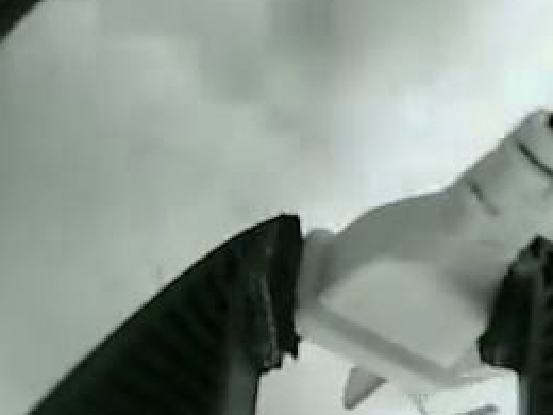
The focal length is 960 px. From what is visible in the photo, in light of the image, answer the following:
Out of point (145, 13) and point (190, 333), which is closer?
point (190, 333)

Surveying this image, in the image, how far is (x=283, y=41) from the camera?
5.39 inches

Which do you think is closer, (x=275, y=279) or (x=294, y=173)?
(x=275, y=279)

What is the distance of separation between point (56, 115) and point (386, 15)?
53 millimetres

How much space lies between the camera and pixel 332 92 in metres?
0.14

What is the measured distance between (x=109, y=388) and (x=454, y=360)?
0.147ft

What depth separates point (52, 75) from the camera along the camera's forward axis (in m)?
0.15

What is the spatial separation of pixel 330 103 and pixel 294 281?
0.101 feet

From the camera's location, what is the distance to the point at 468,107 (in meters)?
0.14

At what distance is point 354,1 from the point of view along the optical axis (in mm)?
131

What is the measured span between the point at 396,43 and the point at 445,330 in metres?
0.04

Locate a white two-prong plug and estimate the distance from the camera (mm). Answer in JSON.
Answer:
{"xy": [392, 305], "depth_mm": 119}

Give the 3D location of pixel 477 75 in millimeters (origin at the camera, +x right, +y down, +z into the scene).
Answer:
(29, -19, 136)

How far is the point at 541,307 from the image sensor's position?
0.11m

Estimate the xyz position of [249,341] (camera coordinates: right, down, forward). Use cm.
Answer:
(-0.3, 1.5, 11.4)

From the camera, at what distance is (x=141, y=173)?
0.512 ft

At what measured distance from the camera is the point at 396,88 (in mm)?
140

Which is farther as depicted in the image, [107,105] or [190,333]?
[107,105]
